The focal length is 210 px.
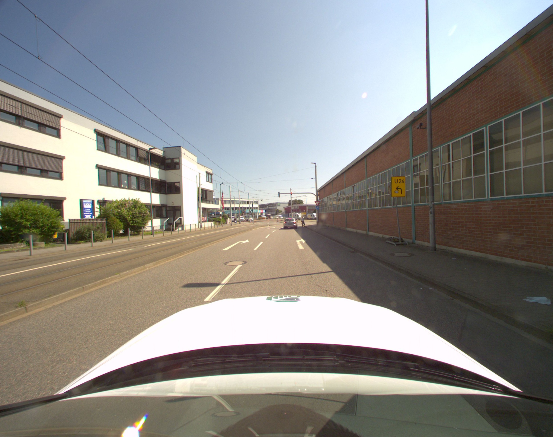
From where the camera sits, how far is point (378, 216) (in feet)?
40.7

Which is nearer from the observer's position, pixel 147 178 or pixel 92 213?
pixel 92 213

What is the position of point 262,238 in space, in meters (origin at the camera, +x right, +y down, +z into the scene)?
(-1.35, 1.57, 15.54)

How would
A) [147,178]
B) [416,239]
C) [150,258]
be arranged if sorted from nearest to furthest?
[150,258]
[416,239]
[147,178]

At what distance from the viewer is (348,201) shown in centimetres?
1819

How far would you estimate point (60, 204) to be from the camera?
17.4 metres

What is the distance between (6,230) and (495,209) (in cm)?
2242

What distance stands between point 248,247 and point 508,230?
368 inches

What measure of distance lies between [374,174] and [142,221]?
21.1 meters

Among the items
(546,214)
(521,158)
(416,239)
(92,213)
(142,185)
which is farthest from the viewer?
(142,185)

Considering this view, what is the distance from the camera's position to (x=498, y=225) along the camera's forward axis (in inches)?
214

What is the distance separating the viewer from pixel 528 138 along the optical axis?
495 centimetres

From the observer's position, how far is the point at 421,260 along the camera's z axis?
626 centimetres

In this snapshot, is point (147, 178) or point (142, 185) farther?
point (142, 185)

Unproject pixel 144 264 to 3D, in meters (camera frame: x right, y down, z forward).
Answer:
(-4.47, 1.52, 6.81)

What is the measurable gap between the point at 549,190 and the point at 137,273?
33.7ft

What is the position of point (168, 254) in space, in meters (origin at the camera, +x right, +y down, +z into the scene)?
(-4.60, 1.53, 8.51)

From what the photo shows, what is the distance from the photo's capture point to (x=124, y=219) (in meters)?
19.2

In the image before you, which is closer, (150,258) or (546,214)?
(546,214)

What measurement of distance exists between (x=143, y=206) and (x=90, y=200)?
430 cm

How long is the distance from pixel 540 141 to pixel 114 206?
26.2 m

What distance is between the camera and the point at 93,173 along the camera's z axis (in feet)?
65.7

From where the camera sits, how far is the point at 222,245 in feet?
40.1
